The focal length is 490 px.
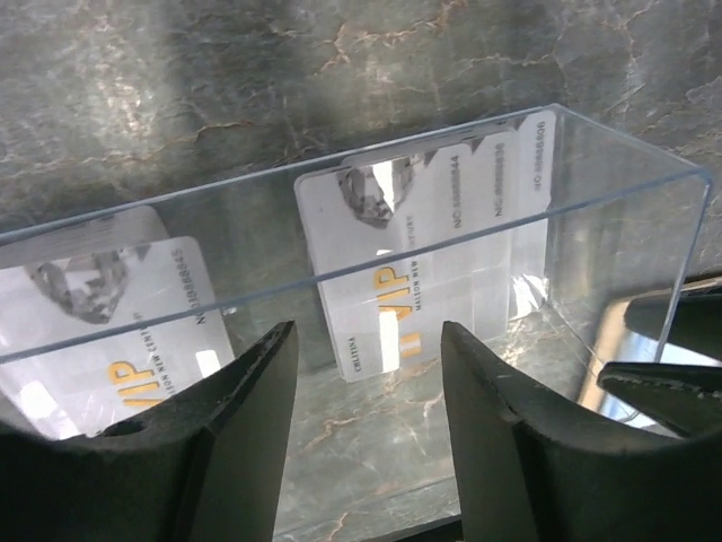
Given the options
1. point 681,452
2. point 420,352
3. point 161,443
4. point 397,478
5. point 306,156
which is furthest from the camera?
point 397,478

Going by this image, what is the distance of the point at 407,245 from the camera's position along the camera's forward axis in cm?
16.6

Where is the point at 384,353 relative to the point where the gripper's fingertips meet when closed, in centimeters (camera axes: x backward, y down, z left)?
(-4.4, 1.4, -0.7)

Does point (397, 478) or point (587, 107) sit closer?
point (587, 107)

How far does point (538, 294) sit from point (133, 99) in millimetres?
168

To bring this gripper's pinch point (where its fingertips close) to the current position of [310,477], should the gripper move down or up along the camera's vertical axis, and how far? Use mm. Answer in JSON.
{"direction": "down", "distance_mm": 84}

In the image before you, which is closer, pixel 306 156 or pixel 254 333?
pixel 306 156

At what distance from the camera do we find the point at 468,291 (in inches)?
7.47

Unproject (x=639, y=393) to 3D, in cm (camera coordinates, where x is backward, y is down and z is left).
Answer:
(-14.6, 3.8, -8.5)

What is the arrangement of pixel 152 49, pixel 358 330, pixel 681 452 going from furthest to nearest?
1. pixel 358 330
2. pixel 152 49
3. pixel 681 452

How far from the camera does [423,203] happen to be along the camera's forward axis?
0.159 meters

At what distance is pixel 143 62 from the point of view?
0.422 feet

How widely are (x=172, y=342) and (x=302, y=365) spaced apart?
0.064 metres

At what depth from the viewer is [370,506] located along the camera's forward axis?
27.1 cm

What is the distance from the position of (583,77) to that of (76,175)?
160 millimetres

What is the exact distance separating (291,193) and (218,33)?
0.050 m

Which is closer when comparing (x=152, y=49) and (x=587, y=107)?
(x=152, y=49)

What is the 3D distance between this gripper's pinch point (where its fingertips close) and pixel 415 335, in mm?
48

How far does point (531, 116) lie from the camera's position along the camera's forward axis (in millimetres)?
160

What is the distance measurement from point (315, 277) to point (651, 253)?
152 millimetres

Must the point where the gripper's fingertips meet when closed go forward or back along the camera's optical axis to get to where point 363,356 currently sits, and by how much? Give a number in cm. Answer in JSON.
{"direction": "forward", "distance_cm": 4.3}

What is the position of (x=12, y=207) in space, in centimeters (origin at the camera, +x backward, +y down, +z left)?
(-14.1, -1.8, 9.9)

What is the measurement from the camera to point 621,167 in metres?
0.181

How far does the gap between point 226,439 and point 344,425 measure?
159 mm

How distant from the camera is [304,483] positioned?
245 mm

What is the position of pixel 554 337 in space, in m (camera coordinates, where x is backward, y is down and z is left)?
(-0.229, 0.031, -0.092)

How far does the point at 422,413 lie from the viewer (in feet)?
0.777
